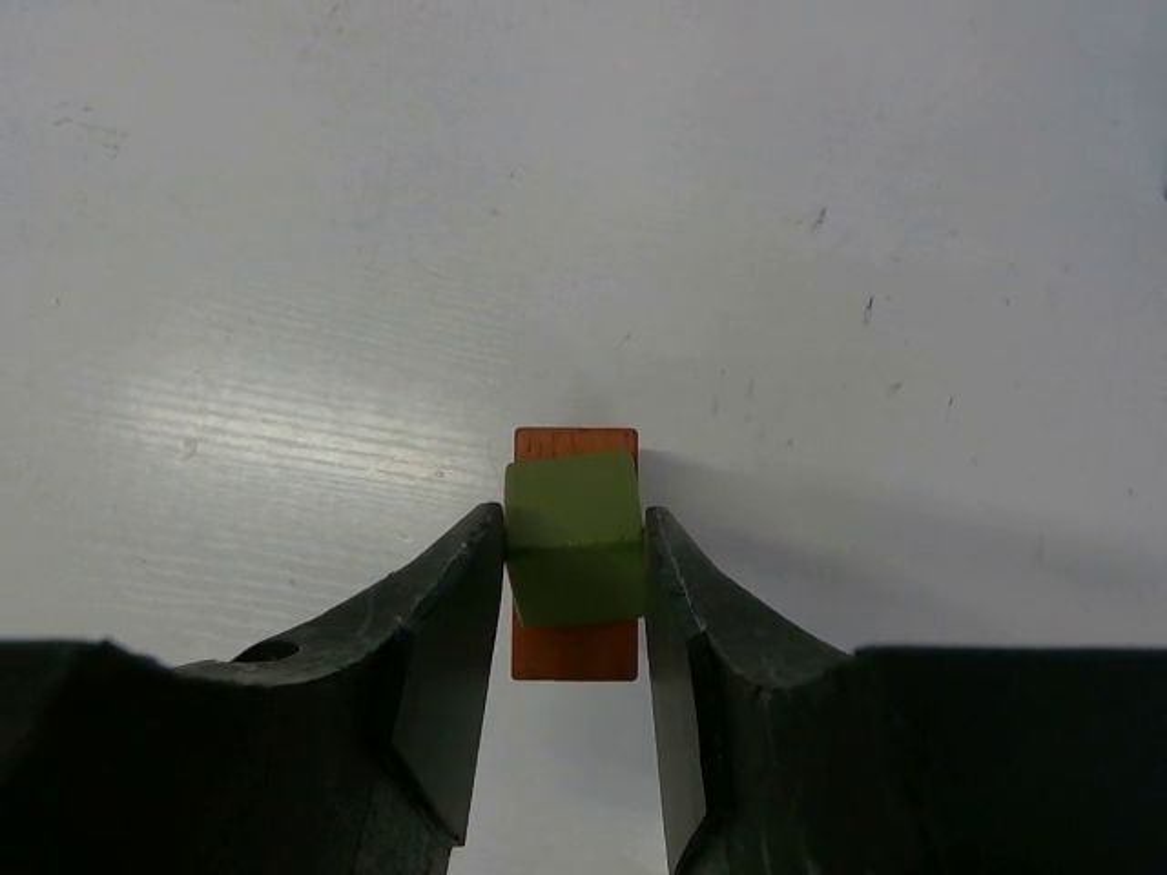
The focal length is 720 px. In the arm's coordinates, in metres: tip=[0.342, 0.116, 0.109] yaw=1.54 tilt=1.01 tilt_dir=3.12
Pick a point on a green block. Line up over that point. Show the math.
Green block: at (573, 509)
Spot straight below the gripper: (572, 524)
Error right in the image ≈ 0.000 m
Error up in the image ≈ 0.003 m
Image right, in the arm's axes = (cos(yaw), sin(yaw)) = (cos(1.54), sin(1.54)) = (0.031, 1.000)
Image up, in the arm's axes = (-sin(yaw), cos(yaw)) = (-1.000, 0.031)
Move = error right × image right + error up × image up = 0.000 × (0.031, 1.000) + 0.003 × (-1.000, 0.031) = (-0.003, 0.000) m
Target = tip + move = (0.342, 0.116) + (-0.003, 0.000) = (0.339, 0.116) m
Distance to move = √((-0.003)² + 0.000²) = 0.003 m
Lined up before moving (within 0.02 m)? 0.003 < 0.02, so yes
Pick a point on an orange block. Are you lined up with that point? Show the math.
Orange block: at (580, 651)
Spot straight below the gripper: (572, 524)
Error right in the image ≈ 0.001 m
Error up in the image ≈ -0.029 m
Image right, in the arm's axes = (cos(yaw), sin(yaw)) = (cos(1.54), sin(1.54)) = (0.031, 1.000)
Image up, in the arm's axes = (-sin(yaw), cos(yaw)) = (-1.000, 0.031)
Move = error right × image right + error up × image up = 0.001 × (0.031, 1.000) + (-0.029) × (-1.000, 0.031) = (0.029, 0.000) m
Target = tip + move = (0.342, 0.116) + (0.029, 0.000) = (0.371, 0.116) m
Distance to move = √(0.029² + 0.000²) = 0.029 m
Lined up (within 0.02 m)? 0.029 ≥ 0.02, so no
